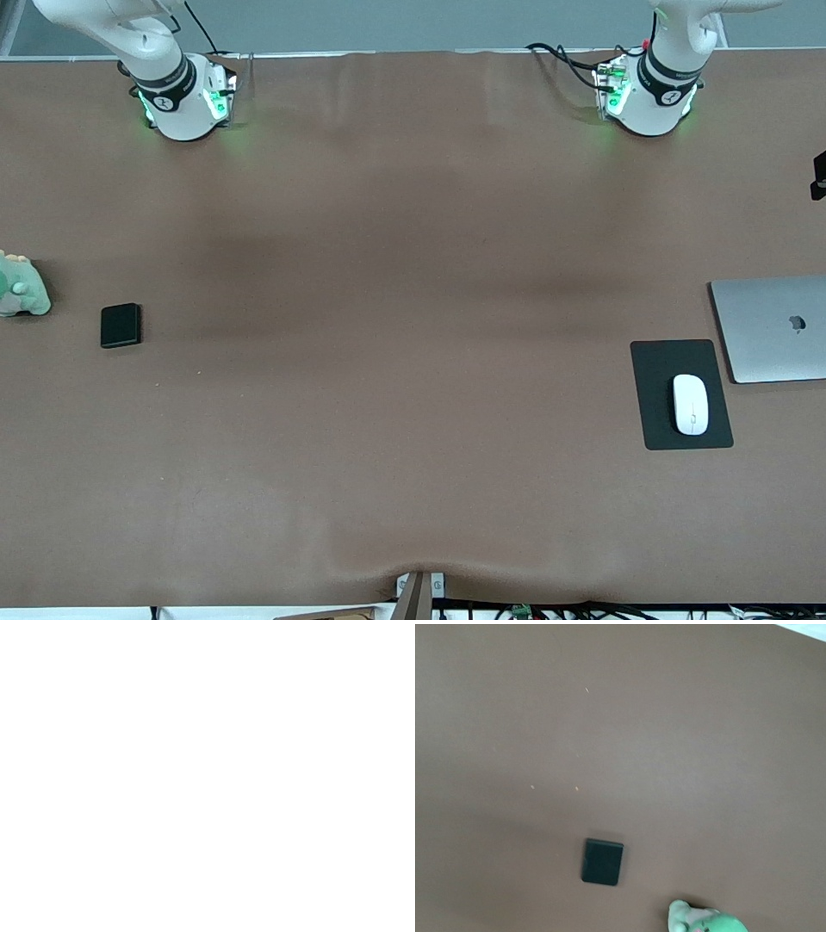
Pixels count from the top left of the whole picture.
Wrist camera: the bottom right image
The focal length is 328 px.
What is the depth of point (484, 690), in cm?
59.6
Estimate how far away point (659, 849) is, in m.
0.638
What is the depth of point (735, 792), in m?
0.623
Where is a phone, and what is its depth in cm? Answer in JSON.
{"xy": [603, 862], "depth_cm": 63.4}
